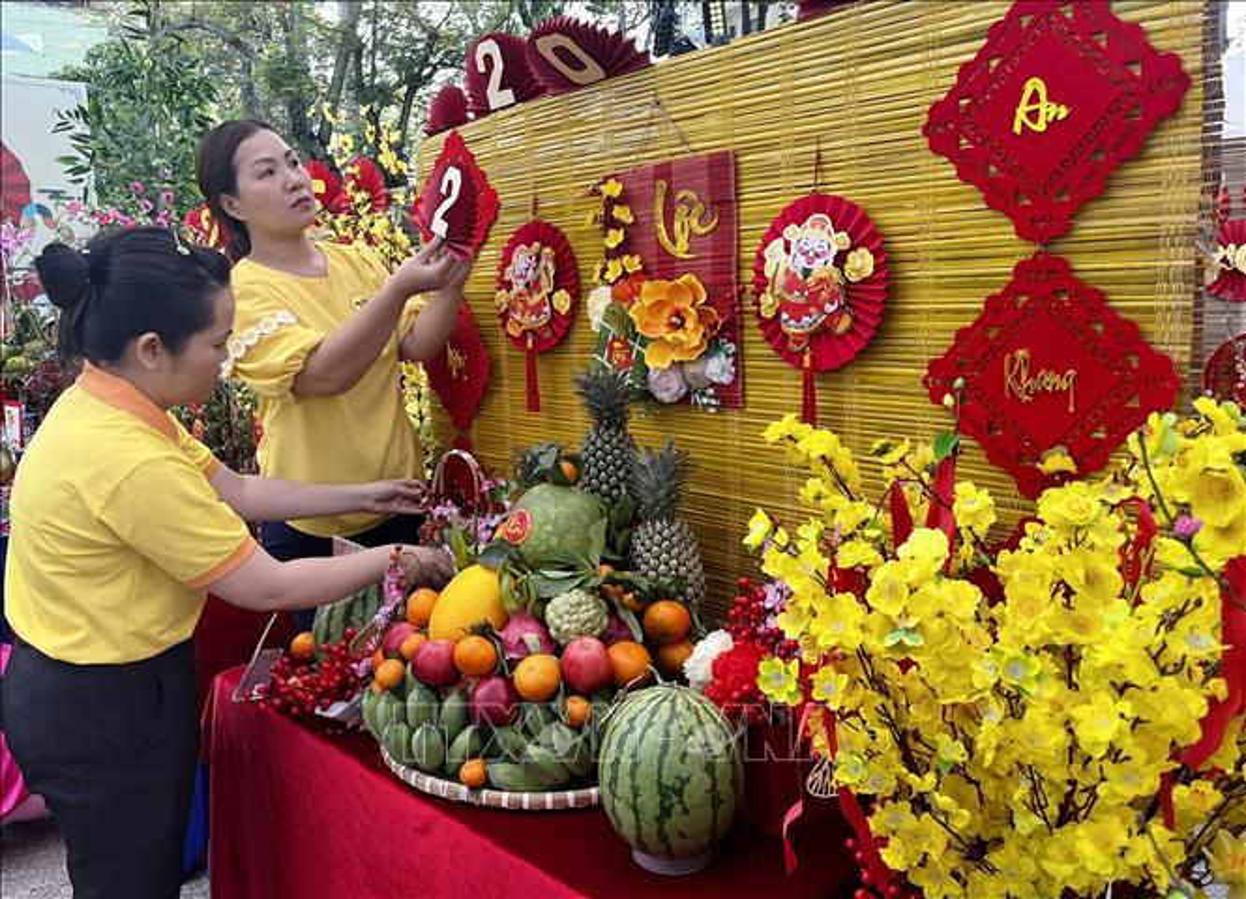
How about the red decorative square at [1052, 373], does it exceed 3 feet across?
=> No.
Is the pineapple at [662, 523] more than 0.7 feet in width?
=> No.
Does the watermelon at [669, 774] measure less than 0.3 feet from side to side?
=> No.
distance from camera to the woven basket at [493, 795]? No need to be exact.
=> It's roughly 7 feet from the lens.
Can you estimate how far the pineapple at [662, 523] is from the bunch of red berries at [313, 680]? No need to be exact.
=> Roughly 2 feet.
